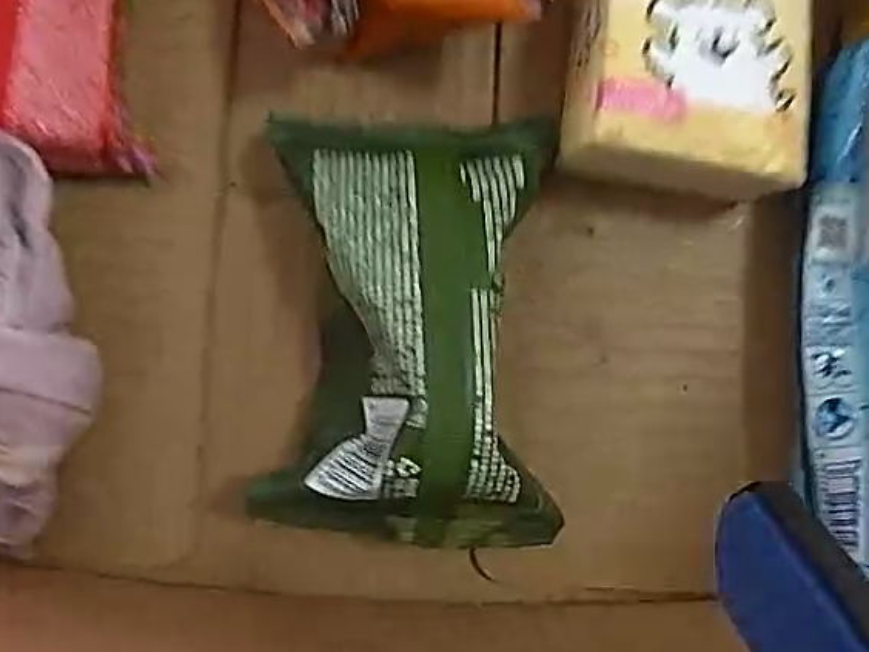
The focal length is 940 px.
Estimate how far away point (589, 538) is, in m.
0.26
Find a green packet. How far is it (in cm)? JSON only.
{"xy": [413, 319], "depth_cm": 22.8}
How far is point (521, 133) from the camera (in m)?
0.27
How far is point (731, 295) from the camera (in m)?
0.27
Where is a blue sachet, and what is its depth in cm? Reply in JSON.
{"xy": [845, 273], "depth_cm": 24.4}
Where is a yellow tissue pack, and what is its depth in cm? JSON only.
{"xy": [691, 26], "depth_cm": 23.7}
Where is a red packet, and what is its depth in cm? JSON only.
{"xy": [36, 11], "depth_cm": 25.9}
